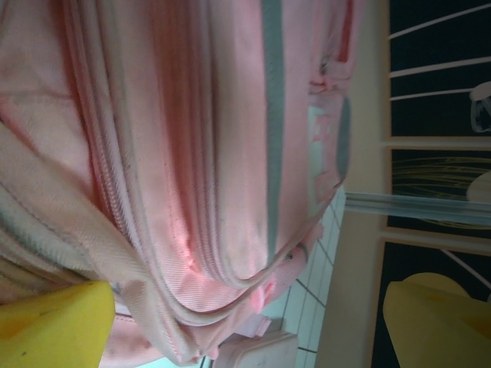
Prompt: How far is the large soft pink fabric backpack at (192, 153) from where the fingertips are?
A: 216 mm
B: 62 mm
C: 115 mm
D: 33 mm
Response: B: 62 mm

